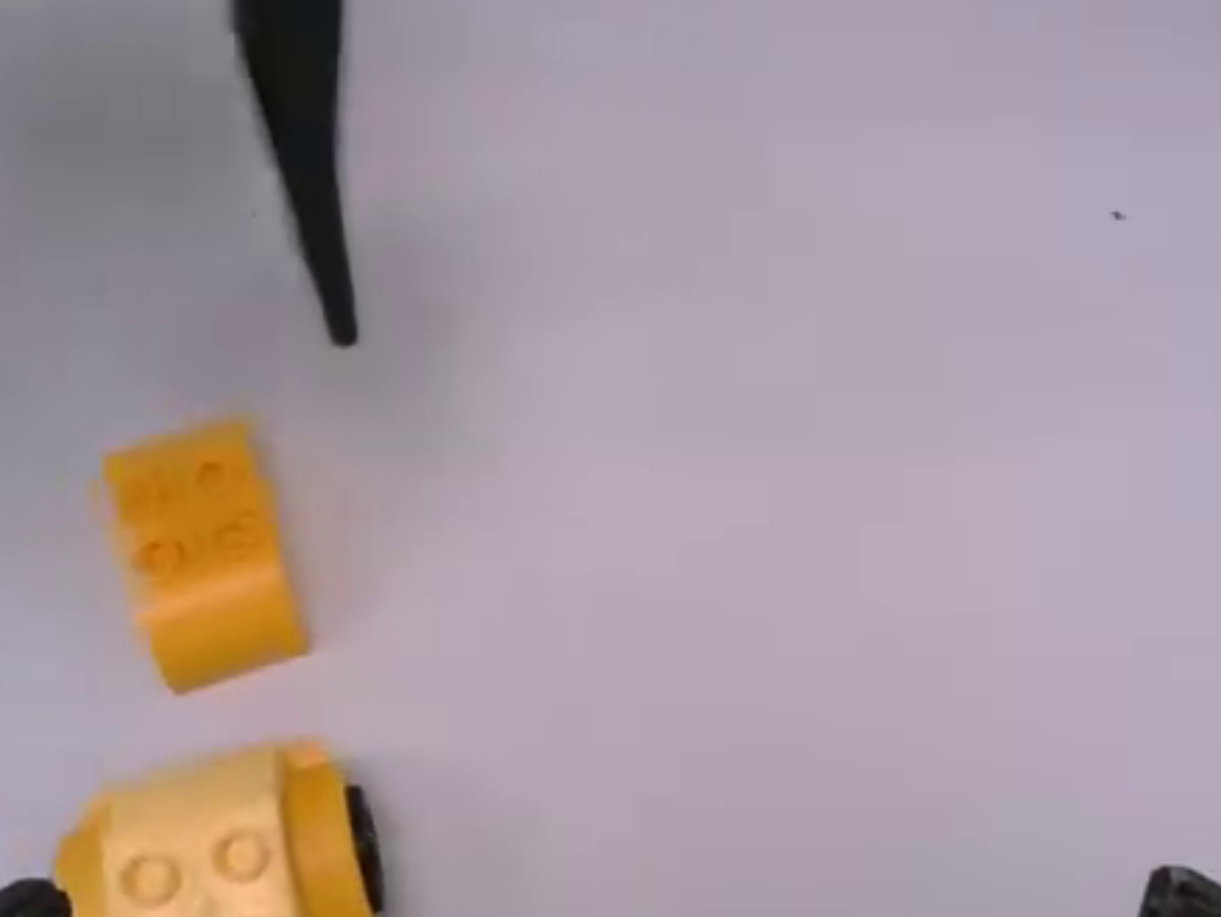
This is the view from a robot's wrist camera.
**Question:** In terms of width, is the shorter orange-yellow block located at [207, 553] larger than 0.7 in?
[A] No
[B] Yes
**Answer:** B

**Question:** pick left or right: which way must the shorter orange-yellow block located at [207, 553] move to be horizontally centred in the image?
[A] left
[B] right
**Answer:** B

